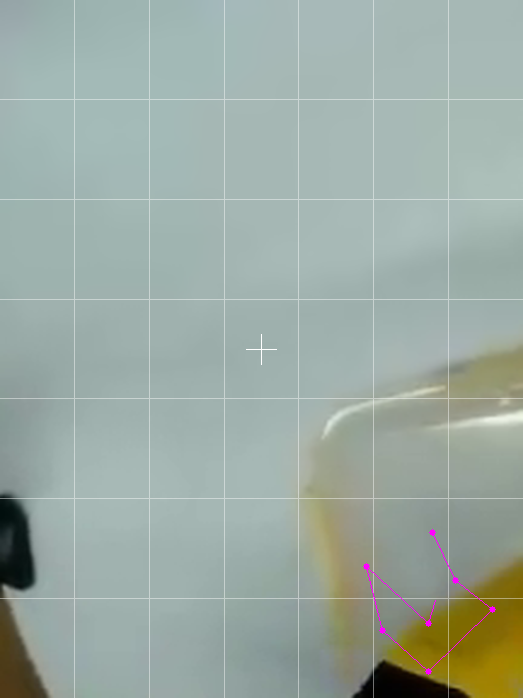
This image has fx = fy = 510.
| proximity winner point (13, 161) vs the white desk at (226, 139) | white desk at (226, 139) |
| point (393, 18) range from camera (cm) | 21.2 |
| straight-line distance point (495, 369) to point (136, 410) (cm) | 21.6 |
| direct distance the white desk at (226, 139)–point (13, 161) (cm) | 27.3 |
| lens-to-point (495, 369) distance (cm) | 19.1 |
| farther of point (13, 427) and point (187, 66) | point (13, 427) |
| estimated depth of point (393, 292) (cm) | 21.7 |
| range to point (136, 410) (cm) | 31.8 |
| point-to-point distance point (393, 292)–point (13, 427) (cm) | 36.6 |
